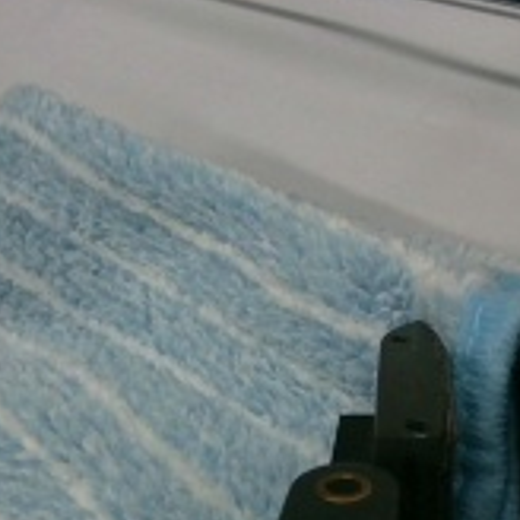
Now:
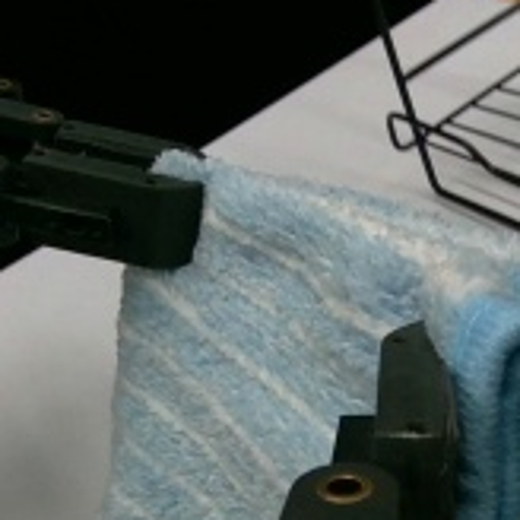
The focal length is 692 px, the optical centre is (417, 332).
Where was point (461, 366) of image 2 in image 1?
moved
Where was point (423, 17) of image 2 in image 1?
out of view
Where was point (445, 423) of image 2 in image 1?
on the gripper
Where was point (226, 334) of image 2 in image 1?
moved
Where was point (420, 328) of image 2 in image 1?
moved
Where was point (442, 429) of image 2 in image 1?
on the gripper
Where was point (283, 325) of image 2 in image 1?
moved
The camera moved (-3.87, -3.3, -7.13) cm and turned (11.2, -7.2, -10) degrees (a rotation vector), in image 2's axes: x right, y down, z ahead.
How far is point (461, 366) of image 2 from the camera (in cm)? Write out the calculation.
Same point in image 1: it moved, so can't triangulate
Depth by eye: about 9.1 cm
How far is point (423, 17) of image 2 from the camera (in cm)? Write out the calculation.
Same point in image 1: out of view, so can't triangulate
Depth by eye: about 54.7 cm
